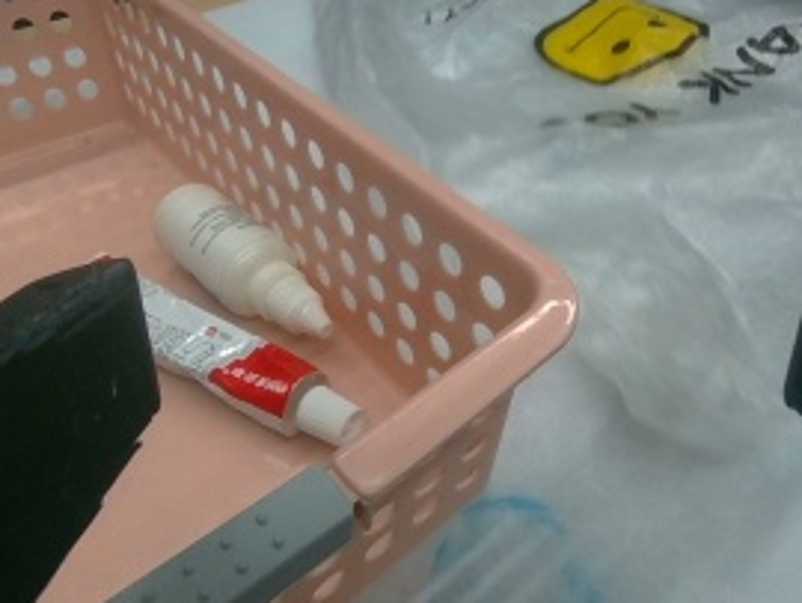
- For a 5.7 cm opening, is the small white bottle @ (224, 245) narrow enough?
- yes
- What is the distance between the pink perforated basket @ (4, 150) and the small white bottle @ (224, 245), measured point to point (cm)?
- I get 15.2 cm.
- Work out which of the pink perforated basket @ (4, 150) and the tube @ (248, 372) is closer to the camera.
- Closer: the tube
